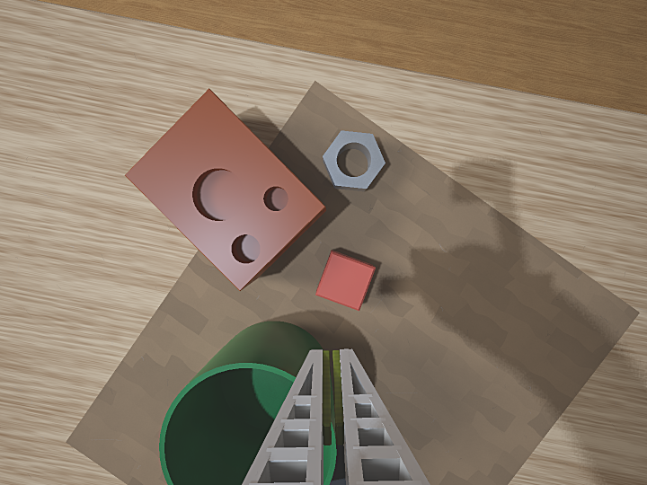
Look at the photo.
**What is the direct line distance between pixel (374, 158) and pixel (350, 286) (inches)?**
3.6 inches

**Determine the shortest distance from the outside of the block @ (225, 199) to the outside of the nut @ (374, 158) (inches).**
0.6 inches

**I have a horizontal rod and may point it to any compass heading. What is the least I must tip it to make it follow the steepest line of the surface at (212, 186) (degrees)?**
0 degrees

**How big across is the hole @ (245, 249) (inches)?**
0.7 inches

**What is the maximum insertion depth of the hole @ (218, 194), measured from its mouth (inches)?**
0.3 inches

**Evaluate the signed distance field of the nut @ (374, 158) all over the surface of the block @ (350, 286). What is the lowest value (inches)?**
1.8 inches

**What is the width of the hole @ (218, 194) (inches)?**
1.3 inches

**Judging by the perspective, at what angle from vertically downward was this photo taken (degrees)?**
3 degrees

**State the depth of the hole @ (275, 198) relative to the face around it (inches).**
0.4 inches

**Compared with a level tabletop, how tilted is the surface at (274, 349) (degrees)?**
89 degrees

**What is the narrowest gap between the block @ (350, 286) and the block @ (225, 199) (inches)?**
0.9 inches

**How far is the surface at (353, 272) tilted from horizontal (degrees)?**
0 degrees

